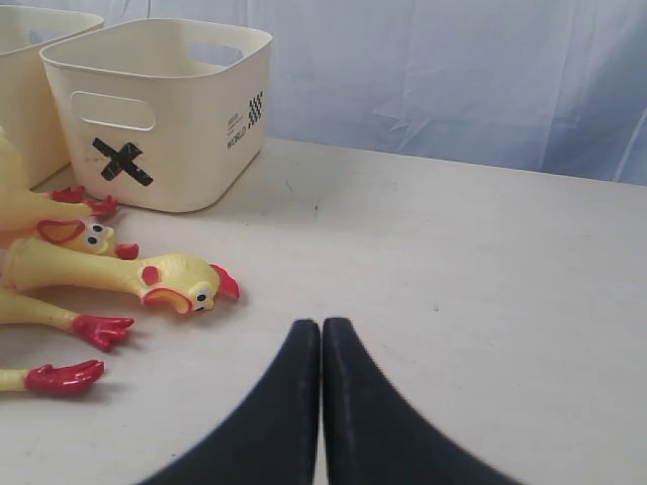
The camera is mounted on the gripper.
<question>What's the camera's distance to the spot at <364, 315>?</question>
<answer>40.4 cm</answer>
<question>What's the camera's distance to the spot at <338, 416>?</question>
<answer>7.7 cm</answer>
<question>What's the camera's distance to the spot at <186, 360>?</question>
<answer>35.3 cm</answer>
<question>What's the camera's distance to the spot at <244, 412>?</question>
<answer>7.7 cm</answer>
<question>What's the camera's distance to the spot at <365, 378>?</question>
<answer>8.7 cm</answer>
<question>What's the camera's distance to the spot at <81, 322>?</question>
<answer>35.7 cm</answer>
